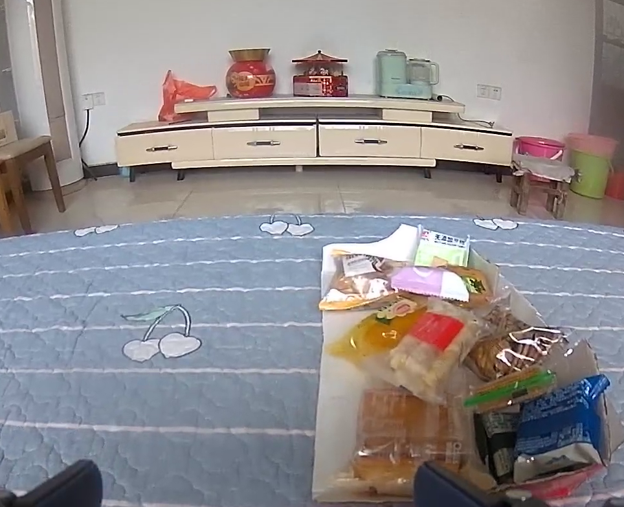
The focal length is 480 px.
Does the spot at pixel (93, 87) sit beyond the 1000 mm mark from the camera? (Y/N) Y.
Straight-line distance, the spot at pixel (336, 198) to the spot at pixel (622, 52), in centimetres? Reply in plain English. The straight-line distance between the spot at pixel (336, 198) and the spot at pixel (622, 52) is 241 cm.
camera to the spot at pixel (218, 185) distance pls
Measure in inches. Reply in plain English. The spot at pixel (218, 185) has a depth from the camera of 106 in.
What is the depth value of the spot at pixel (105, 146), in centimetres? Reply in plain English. The range from the camera to the spot at pixel (105, 146) is 294 cm.
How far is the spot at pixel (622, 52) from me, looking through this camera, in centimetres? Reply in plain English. The estimated depth of the spot at pixel (622, 52) from the camera is 269 cm.
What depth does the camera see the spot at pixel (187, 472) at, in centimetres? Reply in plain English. The spot at pixel (187, 472) has a depth from the camera of 27 cm.
